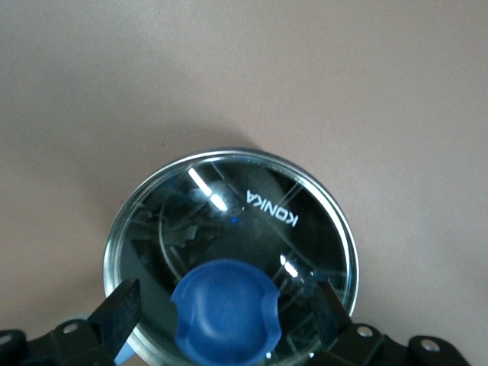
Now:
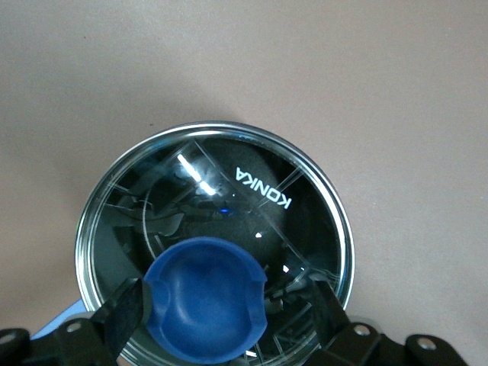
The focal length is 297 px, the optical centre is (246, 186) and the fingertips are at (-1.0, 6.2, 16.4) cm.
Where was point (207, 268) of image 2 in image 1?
[225, 286]
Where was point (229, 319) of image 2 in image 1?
[247, 329]
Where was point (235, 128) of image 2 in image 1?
[243, 154]
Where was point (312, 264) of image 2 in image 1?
[319, 268]
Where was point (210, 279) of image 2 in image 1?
[229, 296]
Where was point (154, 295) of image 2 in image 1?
[180, 312]
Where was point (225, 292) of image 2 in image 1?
[242, 306]
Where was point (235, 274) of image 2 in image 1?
[251, 291]
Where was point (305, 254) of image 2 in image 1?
[312, 259]
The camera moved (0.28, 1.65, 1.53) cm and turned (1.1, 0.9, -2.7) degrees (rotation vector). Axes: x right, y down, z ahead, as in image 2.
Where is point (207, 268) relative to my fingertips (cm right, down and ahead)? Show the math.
Match in image 1: (225, 286)
Lens distortion: small
Corrected for the turn = (225, 286) rotated by (-1.1, -0.9, 2.7) degrees = (215, 291)
Parallax in y = 291 − 268 = 23 px
Pixels from centre = 291 − 186 = 105 px
Depth = (focal length × move down − pixels from centre × move ahead) / parallax = (297 × 1.65 − 105 × 1.53) / 23 = (490.05 − 160.65) / 23 = 329.4 / 23 = 14.3 cm
Right of the camera = (x − centre x) × depth / focal length = (207 − 246) × 14.3 / 297 = -1.9 cm
Down from the camera = (y − centre y) × depth / focal length = (268 − 186) × 14.3 / 297 = 3.9 cm
Offset = (right, down, depth) − fingertips = (-1.9, 3.9, 14.3) − (-1.0, 6.2, 16.4) = (-0.9, -2.3, -2.1) cm
Between the fingers? no
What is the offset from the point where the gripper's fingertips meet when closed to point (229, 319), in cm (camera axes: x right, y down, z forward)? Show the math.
Match in image 1: (247, 329)
Lens distortion: small
Corrected for the turn = (247, 329) rotated by (-1.1, -0.9, 2.7) degrees = (235, 336)
Parallax in y = 336 − 319 = 17 px
Pixels from centre = 336 − 186 = 150 px
Depth = (focal length × move down − pixels from centre × move ahead) / parallax = (297 × 1.65 − 150 × 1.53) / 17 = (490.05 − 229.5) / 17 = 260.55 / 17 = 15.3 cm
Right of the camera = (x − centre x) × depth / focal length = (229 − 246) × 15.3 / 297 = -0.9 cm
Down from the camera = (y − centre y) × depth / focal length = (319 − 186) × 15.3 / 297 = 6.9 cm
Offset = (right, down, depth) − fingertips = (-0.9, 6.9, 15.3) − (-1.0, 6.2, 16.4) = (0.1, 0.7, -1.1) cm
Between the fingers? yes
